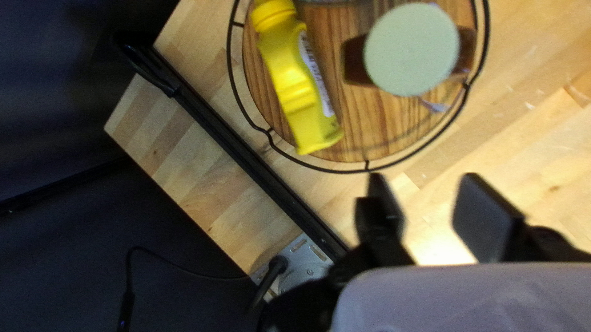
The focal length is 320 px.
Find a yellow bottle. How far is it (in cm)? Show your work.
Position in the image: (296, 83)
Endpoints: (271, 81), (317, 65)
Apparent size = √((317 - 271)² + (81 - 65)²) = 49 px
Actual size ≈ 4.2 cm
Distance from the camera = focal length × actual size / apparent size = 320 × 4.2 / 49 = 27.4 cm
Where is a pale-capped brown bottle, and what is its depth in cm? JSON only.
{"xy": [412, 50], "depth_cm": 12.8}
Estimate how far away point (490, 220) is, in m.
0.13
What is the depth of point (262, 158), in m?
0.41
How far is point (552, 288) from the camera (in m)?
0.07
